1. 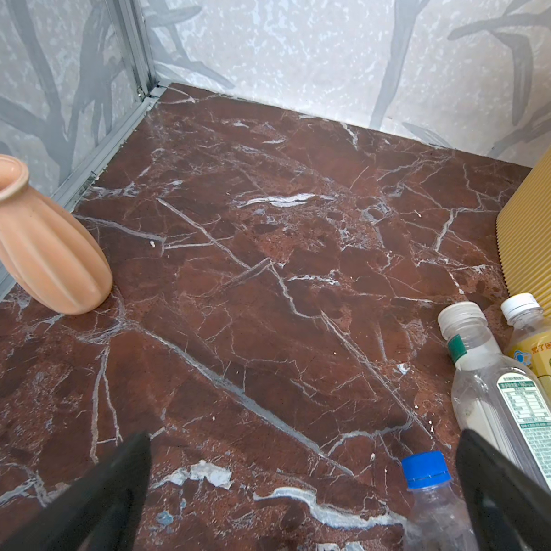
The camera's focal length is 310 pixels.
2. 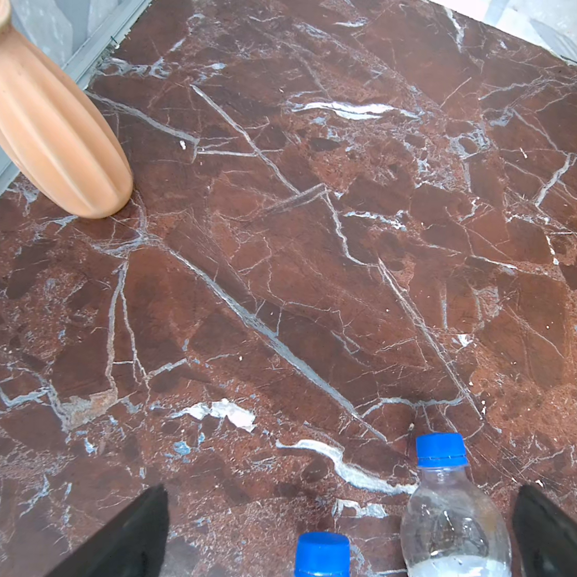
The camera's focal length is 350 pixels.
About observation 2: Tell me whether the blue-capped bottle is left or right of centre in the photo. right
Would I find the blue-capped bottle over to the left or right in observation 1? right
